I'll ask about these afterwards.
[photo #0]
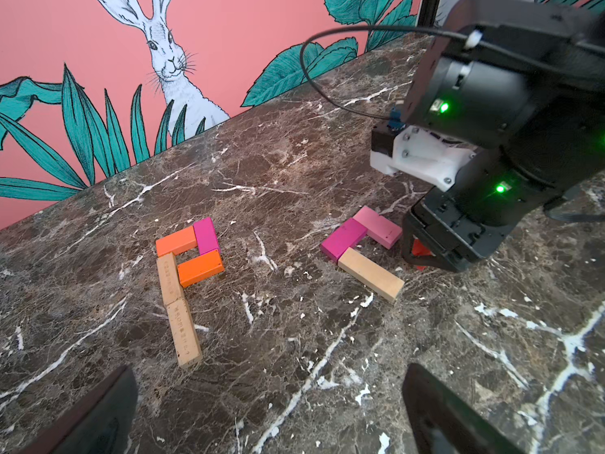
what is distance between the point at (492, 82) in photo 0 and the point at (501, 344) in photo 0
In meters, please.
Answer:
0.254 meters
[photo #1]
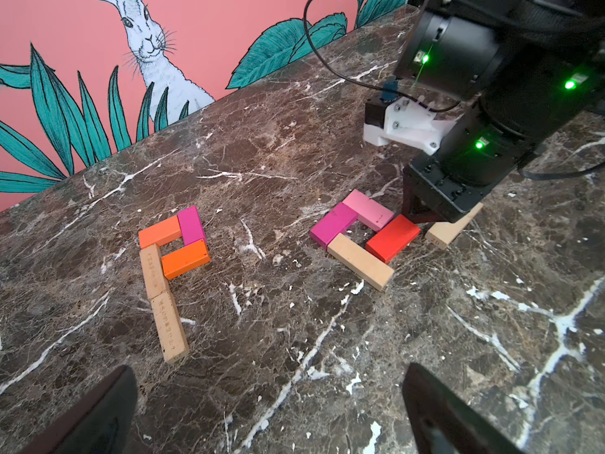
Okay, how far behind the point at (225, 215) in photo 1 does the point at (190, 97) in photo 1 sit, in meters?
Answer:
0.157 meters
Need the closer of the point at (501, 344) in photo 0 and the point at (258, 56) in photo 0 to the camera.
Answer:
The point at (501, 344) in photo 0
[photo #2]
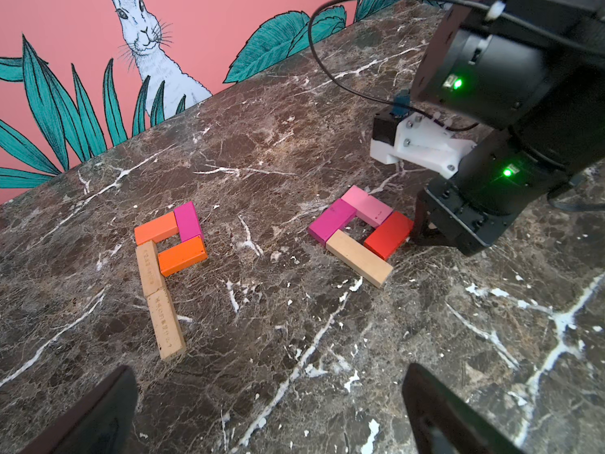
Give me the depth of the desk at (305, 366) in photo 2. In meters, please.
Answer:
0.284 meters
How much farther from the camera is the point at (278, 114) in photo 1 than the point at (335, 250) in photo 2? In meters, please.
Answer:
0.177 meters
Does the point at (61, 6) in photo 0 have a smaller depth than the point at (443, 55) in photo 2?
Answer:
No
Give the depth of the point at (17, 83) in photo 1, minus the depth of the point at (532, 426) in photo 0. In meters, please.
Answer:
0.099 meters
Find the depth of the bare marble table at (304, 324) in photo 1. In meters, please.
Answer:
0.310 meters
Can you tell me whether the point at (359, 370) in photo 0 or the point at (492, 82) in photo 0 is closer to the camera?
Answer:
The point at (492, 82) in photo 0
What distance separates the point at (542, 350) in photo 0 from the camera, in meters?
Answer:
0.307 meters
